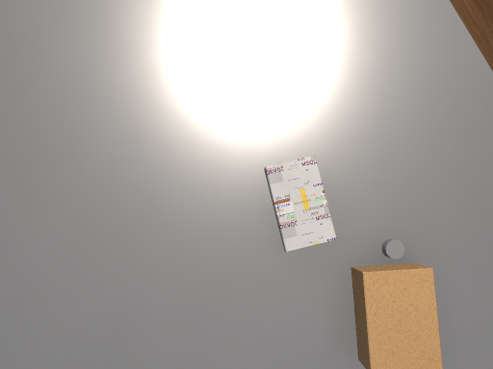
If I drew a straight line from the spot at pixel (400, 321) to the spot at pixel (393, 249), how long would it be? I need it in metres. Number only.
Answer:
0.064
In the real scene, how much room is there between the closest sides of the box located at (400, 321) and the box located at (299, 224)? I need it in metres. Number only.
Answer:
0.031
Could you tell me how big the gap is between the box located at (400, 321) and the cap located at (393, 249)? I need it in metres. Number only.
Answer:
0.006
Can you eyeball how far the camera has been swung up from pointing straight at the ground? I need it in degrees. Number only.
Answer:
5
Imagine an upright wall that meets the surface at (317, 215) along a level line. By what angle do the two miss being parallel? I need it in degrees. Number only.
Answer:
90
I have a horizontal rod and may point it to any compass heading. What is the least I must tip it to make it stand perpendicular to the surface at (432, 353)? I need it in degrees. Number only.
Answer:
90
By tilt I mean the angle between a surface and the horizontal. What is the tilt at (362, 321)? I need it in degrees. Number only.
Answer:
89
